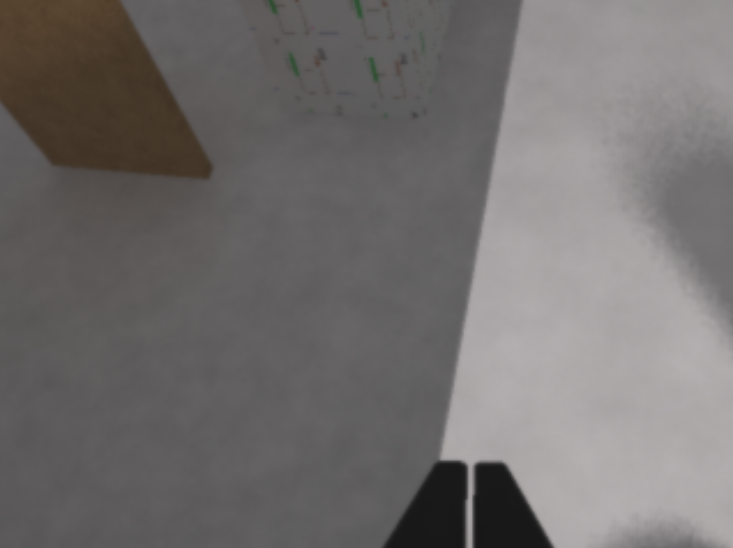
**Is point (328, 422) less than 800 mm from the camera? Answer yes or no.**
No

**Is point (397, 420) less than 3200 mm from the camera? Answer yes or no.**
Yes

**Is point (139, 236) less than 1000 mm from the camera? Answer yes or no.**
No

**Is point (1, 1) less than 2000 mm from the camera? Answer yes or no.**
Yes

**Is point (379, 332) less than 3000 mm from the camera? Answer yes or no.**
Yes

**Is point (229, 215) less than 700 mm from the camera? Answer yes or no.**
No

